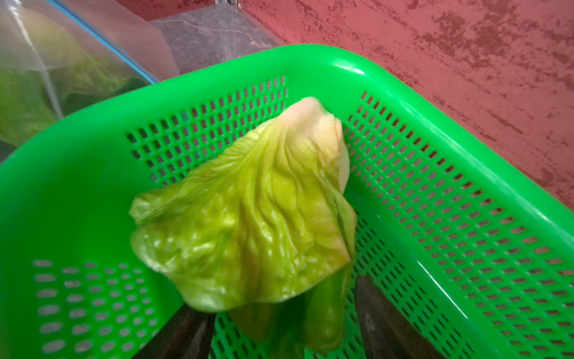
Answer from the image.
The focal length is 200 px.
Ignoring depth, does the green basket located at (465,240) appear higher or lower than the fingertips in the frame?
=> higher
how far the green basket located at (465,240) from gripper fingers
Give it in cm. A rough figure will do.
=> 15cm
